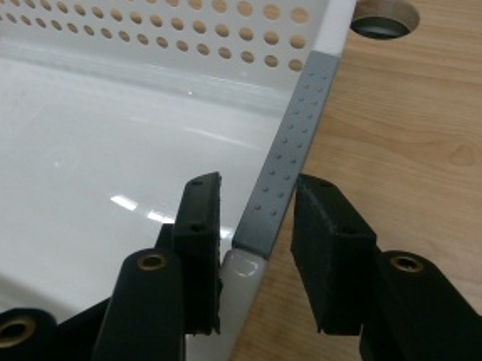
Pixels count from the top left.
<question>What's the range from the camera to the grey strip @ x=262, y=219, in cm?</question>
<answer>Around 9.4 centimeters.</answer>
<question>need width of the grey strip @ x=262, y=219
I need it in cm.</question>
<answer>Around 1.1 centimeters.</answer>
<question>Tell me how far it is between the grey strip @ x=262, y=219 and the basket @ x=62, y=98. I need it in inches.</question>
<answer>Around 8.5 inches.</answer>
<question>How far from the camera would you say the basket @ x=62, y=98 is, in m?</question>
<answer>Around 0.256 meters.</answer>
